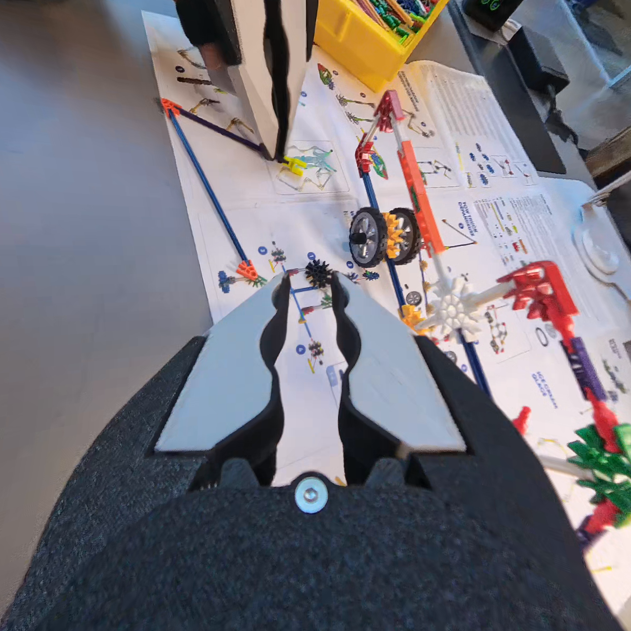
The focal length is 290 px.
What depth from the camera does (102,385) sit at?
15.9 cm

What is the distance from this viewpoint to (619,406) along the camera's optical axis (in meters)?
0.307

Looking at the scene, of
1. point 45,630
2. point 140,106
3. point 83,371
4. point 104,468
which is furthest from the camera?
point 140,106

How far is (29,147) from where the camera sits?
0.176m

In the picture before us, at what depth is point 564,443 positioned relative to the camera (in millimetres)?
266

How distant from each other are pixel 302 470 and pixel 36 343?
16.2cm

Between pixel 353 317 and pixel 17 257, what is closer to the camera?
pixel 353 317

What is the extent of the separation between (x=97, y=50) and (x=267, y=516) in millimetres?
322

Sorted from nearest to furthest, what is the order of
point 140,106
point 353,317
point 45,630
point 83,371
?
1. point 45,630
2. point 353,317
3. point 83,371
4. point 140,106

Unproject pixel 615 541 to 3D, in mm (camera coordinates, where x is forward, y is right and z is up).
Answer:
(255, 253, -189)

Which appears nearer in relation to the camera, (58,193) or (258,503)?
(258,503)

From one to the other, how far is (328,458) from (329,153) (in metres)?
0.251

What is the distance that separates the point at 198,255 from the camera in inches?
7.73

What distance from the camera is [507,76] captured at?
0.439 metres

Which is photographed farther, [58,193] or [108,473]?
[58,193]

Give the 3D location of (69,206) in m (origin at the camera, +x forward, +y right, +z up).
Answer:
(0.176, -0.151, 0.067)

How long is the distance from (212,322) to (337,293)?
99mm

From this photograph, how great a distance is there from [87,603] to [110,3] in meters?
0.368

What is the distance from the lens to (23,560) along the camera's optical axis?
0.132 m

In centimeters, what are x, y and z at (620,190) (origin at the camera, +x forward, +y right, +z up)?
(203.8, 214.7, 88.8)

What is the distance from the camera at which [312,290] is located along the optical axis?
220 mm

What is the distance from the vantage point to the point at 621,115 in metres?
2.533

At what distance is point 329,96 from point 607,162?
8.251 feet
